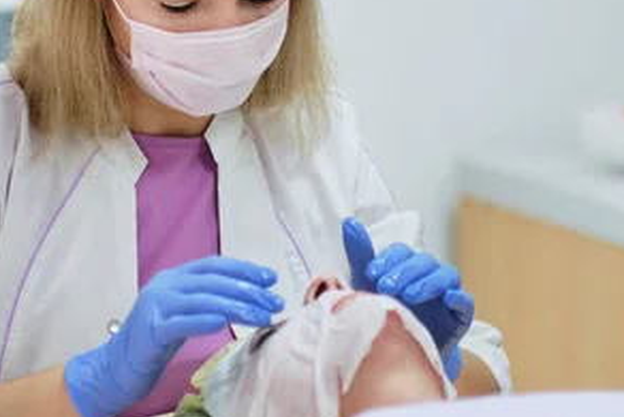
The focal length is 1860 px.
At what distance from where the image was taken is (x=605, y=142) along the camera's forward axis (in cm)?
272

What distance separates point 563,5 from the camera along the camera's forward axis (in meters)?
2.92

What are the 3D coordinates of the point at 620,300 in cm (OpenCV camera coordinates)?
(42, 12, 252)

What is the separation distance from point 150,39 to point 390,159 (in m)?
1.19

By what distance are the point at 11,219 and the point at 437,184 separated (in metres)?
1.25

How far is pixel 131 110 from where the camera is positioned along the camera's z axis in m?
1.85

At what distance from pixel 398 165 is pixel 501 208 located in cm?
19

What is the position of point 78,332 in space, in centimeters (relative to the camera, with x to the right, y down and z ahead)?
(-22, 12, 177)

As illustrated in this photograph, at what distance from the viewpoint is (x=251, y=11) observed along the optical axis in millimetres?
1760

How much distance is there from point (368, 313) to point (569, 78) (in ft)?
4.97

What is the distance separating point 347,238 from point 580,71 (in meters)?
1.35

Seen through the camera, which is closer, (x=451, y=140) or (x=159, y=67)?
(x=159, y=67)

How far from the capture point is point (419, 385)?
151 centimetres

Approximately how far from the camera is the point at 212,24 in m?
1.73

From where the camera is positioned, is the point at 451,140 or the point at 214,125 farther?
the point at 451,140

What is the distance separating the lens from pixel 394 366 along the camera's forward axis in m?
1.52

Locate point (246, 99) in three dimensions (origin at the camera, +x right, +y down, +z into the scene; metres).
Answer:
(-0.07, -0.11, 1.89)

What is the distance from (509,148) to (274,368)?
152 centimetres

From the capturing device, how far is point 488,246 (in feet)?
9.35

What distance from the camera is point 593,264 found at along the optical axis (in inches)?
102

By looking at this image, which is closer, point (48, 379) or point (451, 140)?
point (48, 379)
